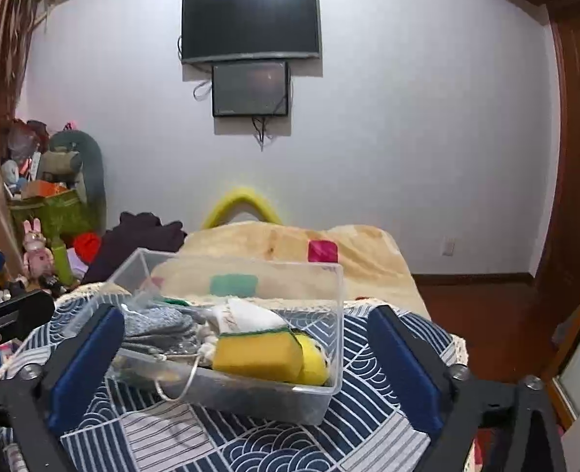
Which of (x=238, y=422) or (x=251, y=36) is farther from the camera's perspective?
(x=251, y=36)

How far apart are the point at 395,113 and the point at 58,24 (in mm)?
2284

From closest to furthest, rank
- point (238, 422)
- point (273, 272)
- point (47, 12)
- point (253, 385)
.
point (253, 385), point (238, 422), point (273, 272), point (47, 12)

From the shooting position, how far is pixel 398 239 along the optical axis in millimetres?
1730

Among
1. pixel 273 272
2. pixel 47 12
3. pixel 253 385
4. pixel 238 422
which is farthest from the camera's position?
pixel 47 12

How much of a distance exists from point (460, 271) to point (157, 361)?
202.8 centimetres

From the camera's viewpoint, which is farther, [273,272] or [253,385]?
[273,272]

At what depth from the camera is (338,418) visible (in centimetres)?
23.6

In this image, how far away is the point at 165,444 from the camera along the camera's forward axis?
0.677 ft

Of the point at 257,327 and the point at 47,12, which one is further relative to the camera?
the point at 47,12

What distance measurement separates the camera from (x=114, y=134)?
153.3 centimetres

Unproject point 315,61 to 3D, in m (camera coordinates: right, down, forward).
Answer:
(0.164, -0.902, 1.390)

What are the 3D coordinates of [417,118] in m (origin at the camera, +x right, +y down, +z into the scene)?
(0.721, -0.625, 1.474)

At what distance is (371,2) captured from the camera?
124.6 centimetres

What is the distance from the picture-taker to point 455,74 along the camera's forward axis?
136.4cm

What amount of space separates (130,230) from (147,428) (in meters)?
0.787

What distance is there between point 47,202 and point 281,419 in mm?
1621

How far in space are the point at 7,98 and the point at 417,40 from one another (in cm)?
259.9

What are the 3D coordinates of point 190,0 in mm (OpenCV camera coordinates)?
(-484, -1279, 1206)

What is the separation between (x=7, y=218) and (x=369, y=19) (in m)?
2.371

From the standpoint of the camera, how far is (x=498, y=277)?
1791 mm

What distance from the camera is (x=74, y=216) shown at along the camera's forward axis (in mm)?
1419

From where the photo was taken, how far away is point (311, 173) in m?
1.610
